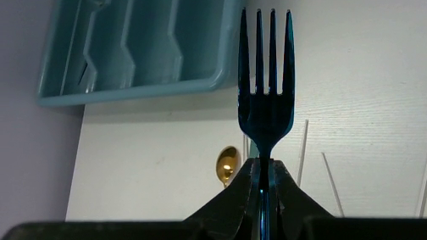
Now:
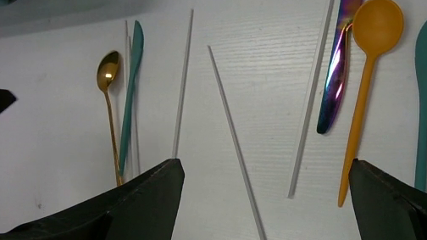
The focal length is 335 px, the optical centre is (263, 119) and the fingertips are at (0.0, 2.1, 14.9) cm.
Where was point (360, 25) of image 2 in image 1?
out of view
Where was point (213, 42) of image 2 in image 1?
[327, 150]
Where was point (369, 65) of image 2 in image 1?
out of view
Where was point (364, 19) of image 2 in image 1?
out of view
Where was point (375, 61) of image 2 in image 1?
out of view
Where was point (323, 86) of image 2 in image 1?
out of view
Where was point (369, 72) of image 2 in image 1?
out of view
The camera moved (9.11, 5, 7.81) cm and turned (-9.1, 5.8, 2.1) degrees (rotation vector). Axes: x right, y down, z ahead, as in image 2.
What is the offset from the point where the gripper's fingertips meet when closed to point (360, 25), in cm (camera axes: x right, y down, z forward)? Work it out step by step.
Same point in image 1: out of view, so can't triangulate
Depth: about 27.9 cm
Right of the camera = (x - centre x) * depth / focal length = (360 - 263) * 27.9 / 335 = 8.1 cm
Down from the camera = (y - centre y) * depth / focal length = (25 - 119) * 27.9 / 335 = -7.8 cm
From the fingertips = (right, down, depth) - fingertips = (8.1, -7.8, 27.9) - (0.0, 2.1, 14.9) = (8.1, -9.9, 13.0) cm
Between the fingers? no
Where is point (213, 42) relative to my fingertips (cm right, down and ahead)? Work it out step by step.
Same point in image 1: (327, 150)
Lens distortion: small
With the camera's turn undone = (327, 150) rotated by (9.1, -5.8, -2.1) degrees = (292, 95)
Parallax in x = 292 - 213 = 79 px
Pixels from centre = 292 - 263 = 29 px
Depth = (focal length * move right - pixels from centre * move ahead) / parallax = (335 * 9.11 - 29 * 7.81) / 79 = (3051.85 - 226.49) / 79 = 2825.36 / 79 = 35.8 cm
Right of the camera = (x - centre x) * depth / focal length = (213 - 263) * 35.8 / 335 = -5.3 cm
Down from the camera = (y - centre y) * depth / focal length = (42 - 119) * 35.8 / 335 = -8.2 cm
From the fingertips = (right, down, depth) - fingertips = (-5.3, -8.2, 35.8) - (0.0, 2.1, 14.9) = (-5.3, -10.3, 20.9) cm
Between the fingers? no
